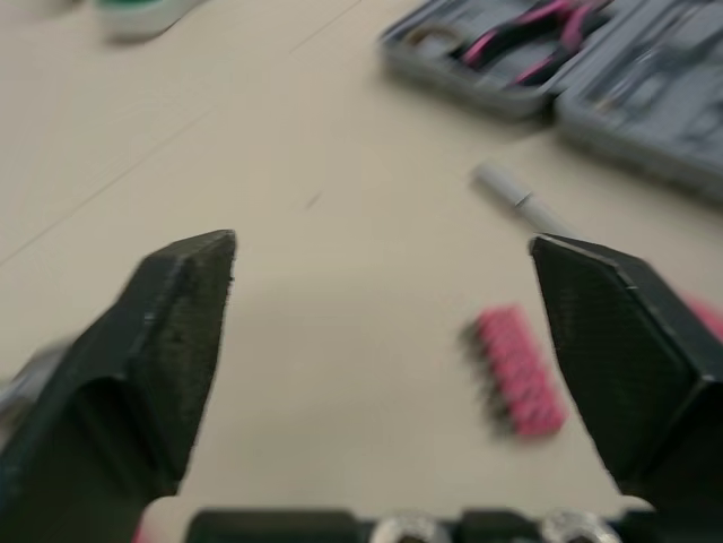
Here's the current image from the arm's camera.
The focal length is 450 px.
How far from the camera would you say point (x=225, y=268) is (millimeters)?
The estimated depth of point (x=225, y=268) from the camera is 93 mm.

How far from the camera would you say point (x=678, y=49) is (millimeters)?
Point (x=678, y=49) is at a depth of 285 mm.

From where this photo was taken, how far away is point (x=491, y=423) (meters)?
From the lens, point (x=491, y=423) is about 0.171 m away.

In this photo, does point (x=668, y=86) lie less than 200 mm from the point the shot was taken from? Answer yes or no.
No

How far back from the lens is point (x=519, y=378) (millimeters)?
The distance between the lens and point (x=519, y=378) is 183 mm.

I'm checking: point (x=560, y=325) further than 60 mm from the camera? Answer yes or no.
Yes

